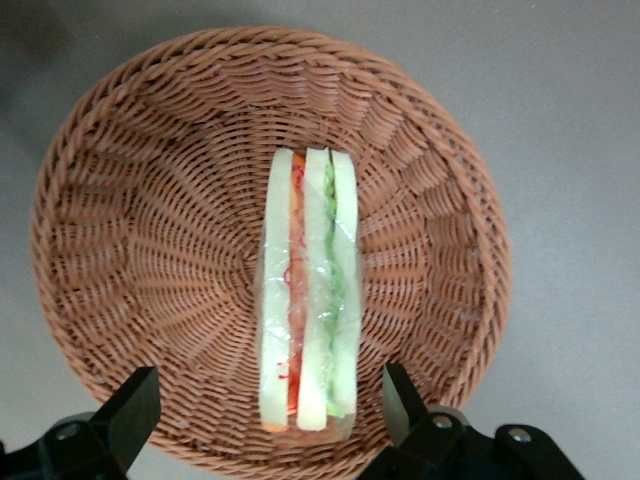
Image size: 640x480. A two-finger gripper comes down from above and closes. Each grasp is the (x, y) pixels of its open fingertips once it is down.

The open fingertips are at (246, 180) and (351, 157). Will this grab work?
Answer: No

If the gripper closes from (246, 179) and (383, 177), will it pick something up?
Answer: No

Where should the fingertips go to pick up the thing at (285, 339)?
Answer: [[223, 321], [400, 345]]

